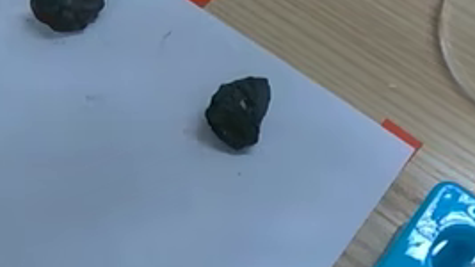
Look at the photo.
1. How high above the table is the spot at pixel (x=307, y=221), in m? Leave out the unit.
0.00
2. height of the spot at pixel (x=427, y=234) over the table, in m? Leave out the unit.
0.07
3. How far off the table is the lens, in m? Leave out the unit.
0.27
